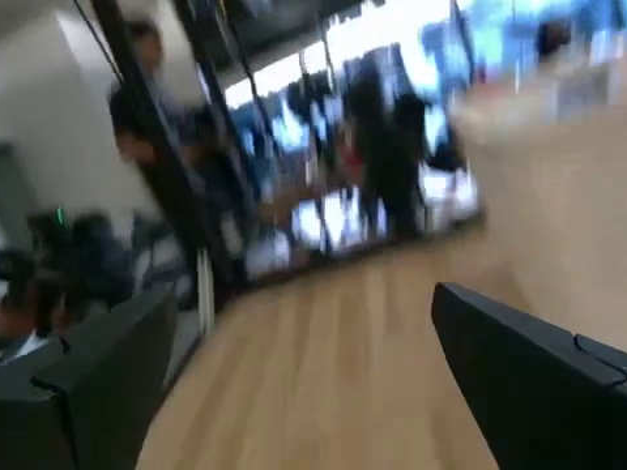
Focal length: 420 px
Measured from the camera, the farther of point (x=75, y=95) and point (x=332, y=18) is point (x=75, y=95).
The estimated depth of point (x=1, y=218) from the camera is 346 cm.
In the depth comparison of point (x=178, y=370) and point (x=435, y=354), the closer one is point (x=435, y=354).
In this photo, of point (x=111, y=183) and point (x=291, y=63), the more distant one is point (x=111, y=183).
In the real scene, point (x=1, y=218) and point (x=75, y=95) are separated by 125 cm, point to point.
